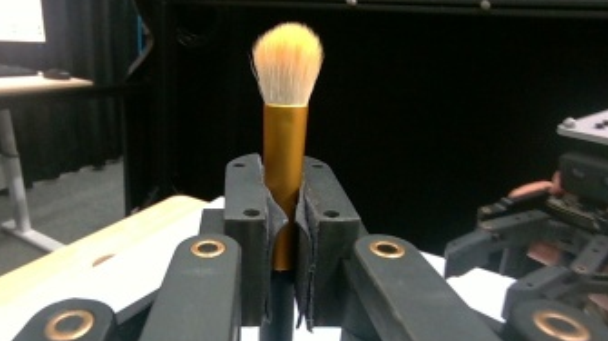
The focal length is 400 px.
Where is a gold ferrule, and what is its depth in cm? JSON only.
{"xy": [285, 118], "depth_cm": 9.6}
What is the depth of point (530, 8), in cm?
84.1
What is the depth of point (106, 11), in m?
2.277
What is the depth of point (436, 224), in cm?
107.2
